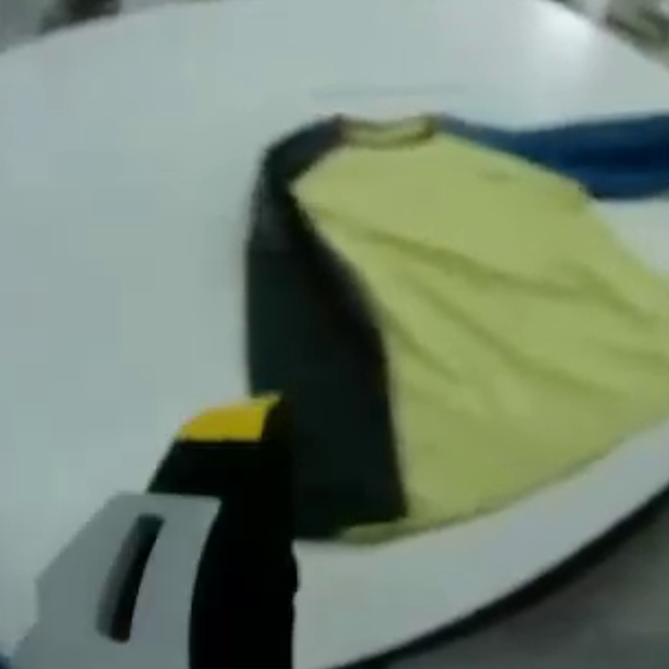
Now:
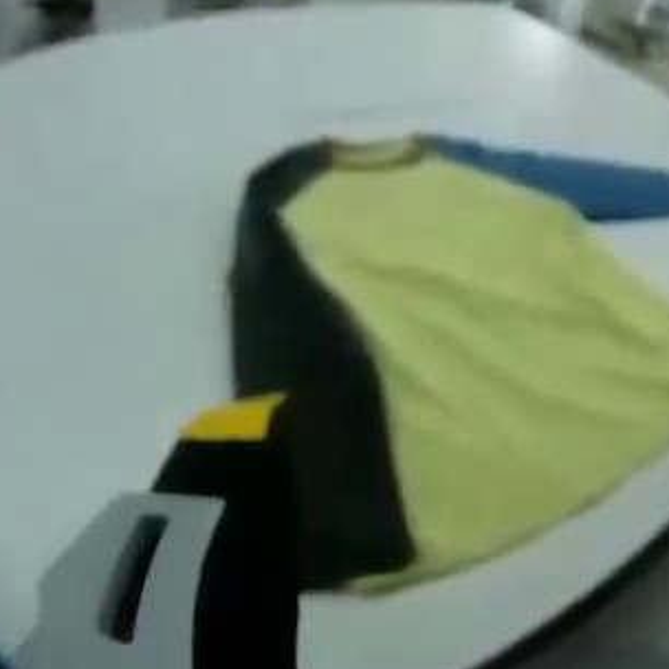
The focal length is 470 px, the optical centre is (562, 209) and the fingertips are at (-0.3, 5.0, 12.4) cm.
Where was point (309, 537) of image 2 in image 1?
[308, 489]
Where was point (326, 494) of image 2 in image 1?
[327, 449]
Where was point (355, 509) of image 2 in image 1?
[352, 466]
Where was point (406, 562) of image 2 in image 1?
[398, 515]
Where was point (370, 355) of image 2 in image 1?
[376, 322]
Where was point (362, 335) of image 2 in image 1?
[368, 304]
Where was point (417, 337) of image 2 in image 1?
[420, 306]
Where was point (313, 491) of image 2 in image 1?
[315, 447]
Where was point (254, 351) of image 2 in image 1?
[265, 315]
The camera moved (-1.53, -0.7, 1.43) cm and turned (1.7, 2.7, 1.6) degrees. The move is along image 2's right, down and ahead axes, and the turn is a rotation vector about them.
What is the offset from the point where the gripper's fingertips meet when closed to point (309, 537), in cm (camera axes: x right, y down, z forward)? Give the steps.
Same point in image 1: (308, 489)
Lens distortion: too large to triangulate
Depth by eye: about 17.6 cm
Right of the camera: about -13.5 cm
Down from the camera: about 17.4 cm
From the fingertips = (right, down, depth) - fingertips = (-13.5, 17.4, 17.6) - (-0.3, 5.0, 12.4) = (-13.2, 12.4, 5.2) cm
Would closing now pinch that exact spot? no
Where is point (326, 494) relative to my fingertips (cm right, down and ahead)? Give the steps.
Same point in image 1: (327, 449)
Lens distortion: too large to triangulate
Depth by eye: about 20.1 cm
Right of the camera: about -13.1 cm
Down from the camera: about 15.8 cm
From the fingertips = (right, down, depth) - fingertips = (-13.1, 15.8, 20.1) - (-0.3, 5.0, 12.4) = (-12.8, 10.8, 7.7) cm
Would closing now pinch that exact spot? no
